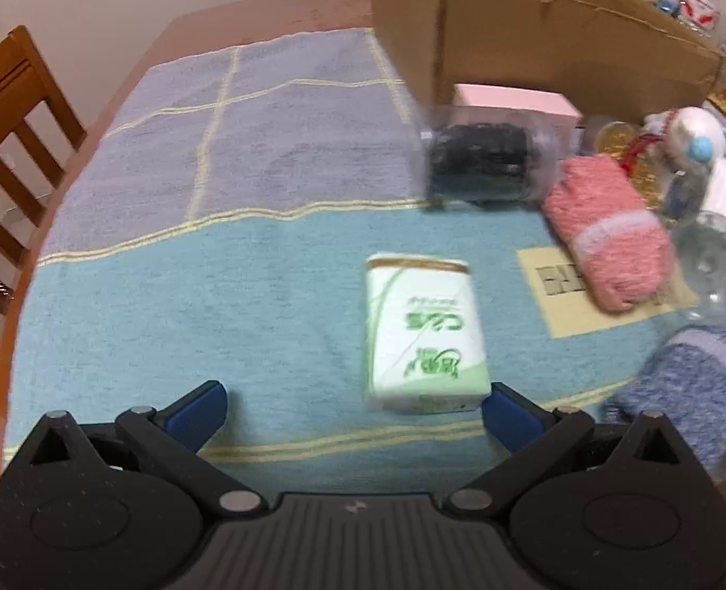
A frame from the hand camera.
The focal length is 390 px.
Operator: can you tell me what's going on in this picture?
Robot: a gripper is reaching toward a small white and green pack on a cloth-covered table, with a cardboard box, rolled fluffy cloths and other small items off to the right and a wooden chair on the left.
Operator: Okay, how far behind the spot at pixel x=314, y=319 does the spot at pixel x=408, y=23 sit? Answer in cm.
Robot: 7 cm
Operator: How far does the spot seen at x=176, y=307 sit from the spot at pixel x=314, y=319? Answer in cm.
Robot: 7 cm
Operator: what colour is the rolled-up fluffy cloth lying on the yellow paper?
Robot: it's pink with a paler band around it.
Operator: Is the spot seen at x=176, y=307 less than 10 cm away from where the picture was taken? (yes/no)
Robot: no
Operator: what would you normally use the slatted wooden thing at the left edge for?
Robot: it's a chair, so it's normally used for sitting on.
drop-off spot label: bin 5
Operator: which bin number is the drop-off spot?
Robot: the drop-off spot is bin 5.
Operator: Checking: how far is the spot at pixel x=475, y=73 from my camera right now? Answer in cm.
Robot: 22 cm
